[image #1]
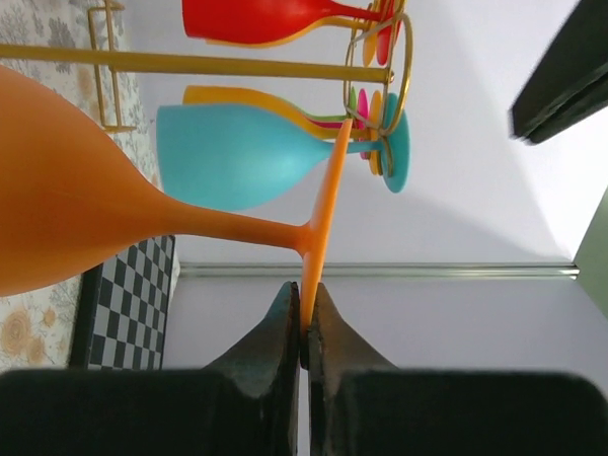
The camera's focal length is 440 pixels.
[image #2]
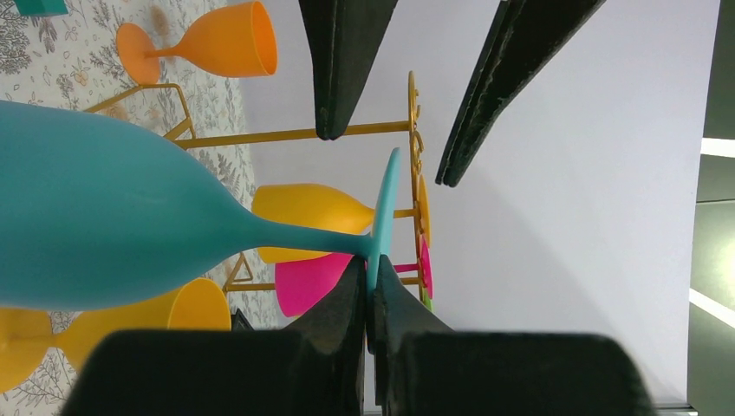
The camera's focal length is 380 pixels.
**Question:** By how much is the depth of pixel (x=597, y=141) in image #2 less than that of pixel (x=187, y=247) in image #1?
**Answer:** 23.5 centimeters.

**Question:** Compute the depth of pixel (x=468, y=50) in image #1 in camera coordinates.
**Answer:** 77.8 centimeters.

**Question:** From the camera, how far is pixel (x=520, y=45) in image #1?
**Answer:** 77.4 centimeters.

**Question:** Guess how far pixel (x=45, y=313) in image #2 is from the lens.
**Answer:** 33.0 centimeters.

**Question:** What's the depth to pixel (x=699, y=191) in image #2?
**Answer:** 81.4 centimeters.

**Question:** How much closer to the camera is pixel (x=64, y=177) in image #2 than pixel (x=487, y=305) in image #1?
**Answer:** 87.6 centimeters.

